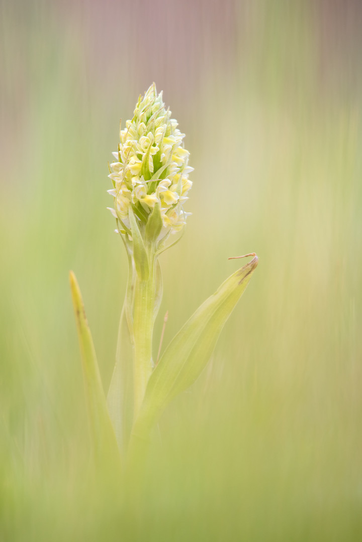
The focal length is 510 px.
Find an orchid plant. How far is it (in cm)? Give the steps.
Location: (143, 243)
Endpoints: (132, 460), (154, 86)
Apparent span = √((154 - 132)² + (460 - 86)²) = 375 px
Real span ≈ 15.8 cm
Depth = focal length × real span / apparent span = 510 × 15.8 / 375 = 21.5 cm
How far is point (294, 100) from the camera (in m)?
0.212
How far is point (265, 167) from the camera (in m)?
0.222
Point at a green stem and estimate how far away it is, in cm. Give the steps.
Location: (143, 331)
Endpoints: (135, 414), (151, 253)
Apparent span = √((151 - 135)² + (414 - 253)²) = 162 px
Real span ≈ 7.0 cm
Depth = focal length × real span / apparent span = 510 × 7.0 / 162 = 22.0 cm
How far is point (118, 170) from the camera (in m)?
0.218
